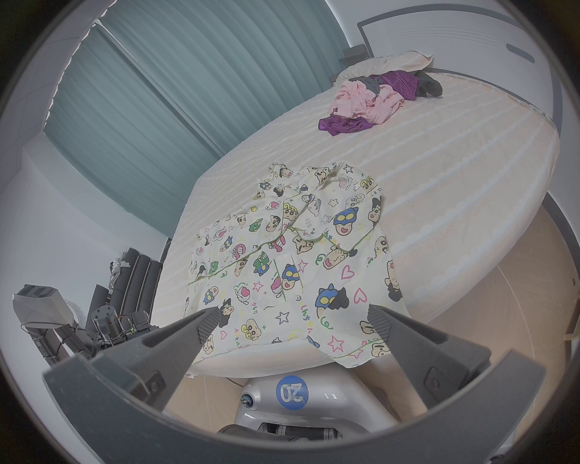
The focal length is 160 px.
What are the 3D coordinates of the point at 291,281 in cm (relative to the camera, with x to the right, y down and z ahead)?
(0.4, 9.0, 28.0)

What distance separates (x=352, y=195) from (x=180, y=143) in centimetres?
182.0

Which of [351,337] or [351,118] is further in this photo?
[351,118]

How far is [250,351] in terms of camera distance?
0.248m

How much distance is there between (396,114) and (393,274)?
1.810 ft

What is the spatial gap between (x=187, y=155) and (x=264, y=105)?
3.197 ft

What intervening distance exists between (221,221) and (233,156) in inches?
27.90

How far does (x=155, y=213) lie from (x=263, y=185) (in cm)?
222.5

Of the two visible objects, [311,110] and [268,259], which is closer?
[268,259]

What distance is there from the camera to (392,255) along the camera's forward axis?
215 millimetres

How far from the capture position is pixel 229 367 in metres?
0.259

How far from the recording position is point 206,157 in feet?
4.895

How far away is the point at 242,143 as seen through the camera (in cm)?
115.2

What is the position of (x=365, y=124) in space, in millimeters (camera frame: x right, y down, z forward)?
(248, -349, 416)

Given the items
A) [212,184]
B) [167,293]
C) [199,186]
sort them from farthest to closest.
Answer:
[199,186]
[212,184]
[167,293]

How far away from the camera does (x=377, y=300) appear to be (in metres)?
0.191

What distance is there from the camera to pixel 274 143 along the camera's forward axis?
738mm

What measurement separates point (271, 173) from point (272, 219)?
22.5 cm

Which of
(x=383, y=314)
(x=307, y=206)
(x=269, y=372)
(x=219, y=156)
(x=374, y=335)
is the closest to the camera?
(x=383, y=314)

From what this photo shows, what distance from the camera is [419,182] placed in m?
0.248

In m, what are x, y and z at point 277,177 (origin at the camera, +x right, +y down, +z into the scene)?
(-0.039, -0.182, 0.505)

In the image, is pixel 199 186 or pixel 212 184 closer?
pixel 212 184

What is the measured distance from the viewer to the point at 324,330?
20.5cm
